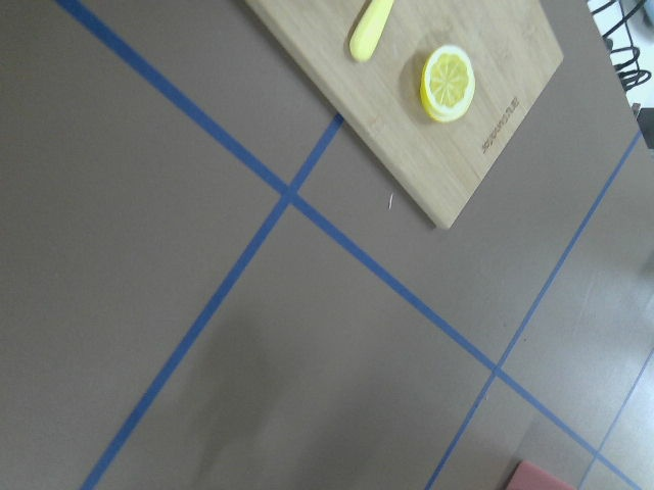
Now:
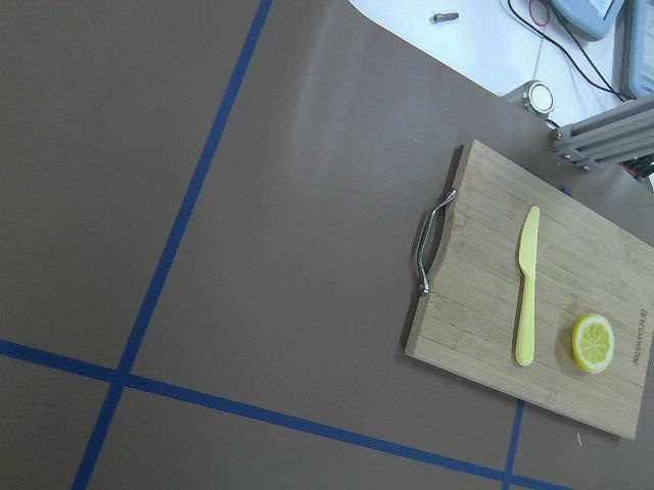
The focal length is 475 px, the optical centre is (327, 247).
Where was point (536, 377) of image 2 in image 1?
[367, 88]
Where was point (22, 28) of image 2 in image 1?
out of view
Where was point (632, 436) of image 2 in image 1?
[447, 223]
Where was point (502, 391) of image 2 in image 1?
[317, 78]
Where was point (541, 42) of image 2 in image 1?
out of view
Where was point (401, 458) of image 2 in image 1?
[145, 85]
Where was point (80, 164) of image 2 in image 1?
out of view
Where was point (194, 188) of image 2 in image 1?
out of view
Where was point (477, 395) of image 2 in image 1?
[285, 73]
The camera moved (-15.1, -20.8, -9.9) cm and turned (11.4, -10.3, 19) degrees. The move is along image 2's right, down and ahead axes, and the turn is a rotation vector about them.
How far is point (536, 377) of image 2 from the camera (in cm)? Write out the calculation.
Match in image 1: (367, 88)
Lens distortion: small
With the camera's turn undone = (367, 88) rotated by (-11.4, 10.3, -19) degrees = (412, 166)
Parallax in y = 166 - 377 = -211 px
Pixels from centre = 166 - 247 = -81 px
Depth = (focal length * move down - pixels from centre * move ahead) / parallax = (475 * (-20.8) - (-81) * (-9.9)) / (-211) = (-9880 - 801.9) / (-211) = -10681.9 / (-211) = 50.6 cm
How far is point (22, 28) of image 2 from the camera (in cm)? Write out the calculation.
Match in image 1: out of view, so can't triangulate
Depth by eye ~ 36.2 cm
